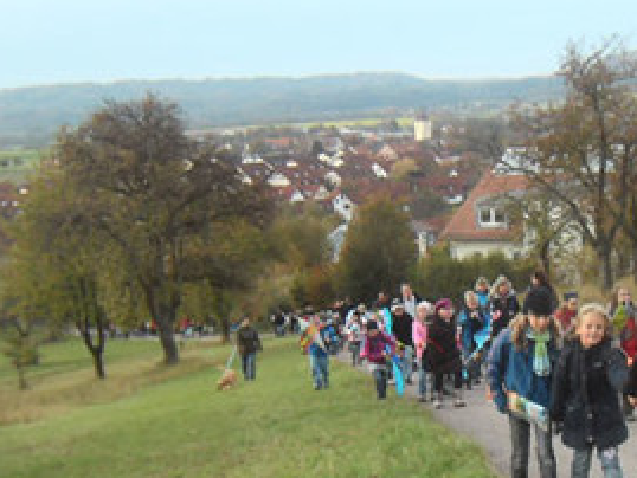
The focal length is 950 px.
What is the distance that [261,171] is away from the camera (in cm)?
4274

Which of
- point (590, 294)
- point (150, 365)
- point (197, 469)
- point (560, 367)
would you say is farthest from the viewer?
point (150, 365)

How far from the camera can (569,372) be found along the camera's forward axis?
21.6 ft

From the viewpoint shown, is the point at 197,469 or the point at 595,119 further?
the point at 595,119

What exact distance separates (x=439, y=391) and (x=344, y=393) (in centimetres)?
284

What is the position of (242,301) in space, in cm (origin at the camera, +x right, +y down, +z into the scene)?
(-359, 321, 4963)

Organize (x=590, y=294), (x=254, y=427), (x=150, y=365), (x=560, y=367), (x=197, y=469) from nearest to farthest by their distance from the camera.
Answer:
(x=560, y=367) < (x=197, y=469) < (x=254, y=427) < (x=590, y=294) < (x=150, y=365)

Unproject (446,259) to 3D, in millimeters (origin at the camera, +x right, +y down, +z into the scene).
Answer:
(8096, 1255, 59866)

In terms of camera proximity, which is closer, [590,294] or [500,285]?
[500,285]

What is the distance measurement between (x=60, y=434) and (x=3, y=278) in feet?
101

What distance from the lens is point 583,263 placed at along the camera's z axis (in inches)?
1954

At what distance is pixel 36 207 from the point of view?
4392 cm

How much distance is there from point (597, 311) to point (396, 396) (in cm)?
1004

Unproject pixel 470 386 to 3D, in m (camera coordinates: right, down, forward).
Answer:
(2.67, 2.62, 16.57)

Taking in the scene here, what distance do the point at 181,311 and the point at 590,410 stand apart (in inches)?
1944

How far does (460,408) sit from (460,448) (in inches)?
172

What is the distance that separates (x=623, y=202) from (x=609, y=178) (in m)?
1.62

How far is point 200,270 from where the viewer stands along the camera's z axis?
1640 inches

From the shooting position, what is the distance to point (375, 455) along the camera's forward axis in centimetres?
1045

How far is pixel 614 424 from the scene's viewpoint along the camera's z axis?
6.47m

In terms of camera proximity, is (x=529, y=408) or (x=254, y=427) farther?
(x=254, y=427)

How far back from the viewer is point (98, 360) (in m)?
47.8

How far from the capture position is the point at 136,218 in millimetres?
38221
